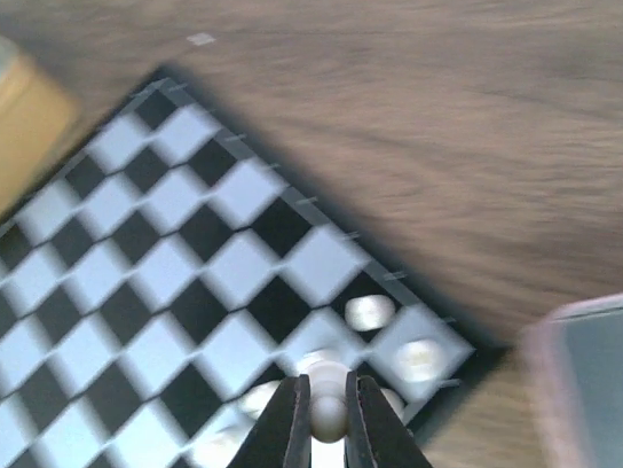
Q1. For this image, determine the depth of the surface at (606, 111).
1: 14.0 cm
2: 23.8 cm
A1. 2

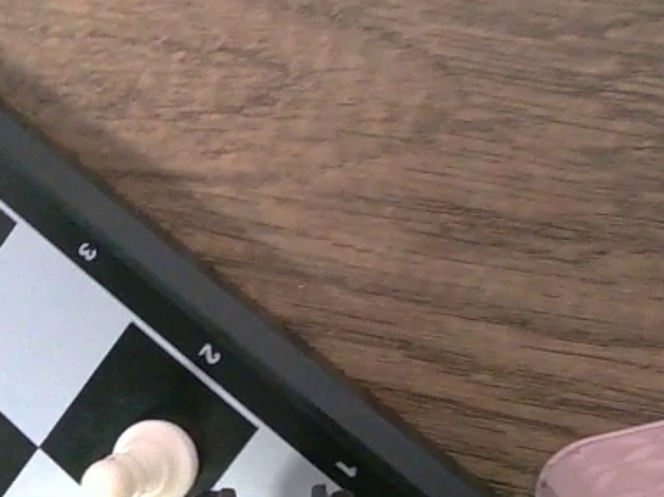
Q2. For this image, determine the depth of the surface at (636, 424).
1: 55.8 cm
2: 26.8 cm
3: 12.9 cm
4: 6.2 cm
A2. 3

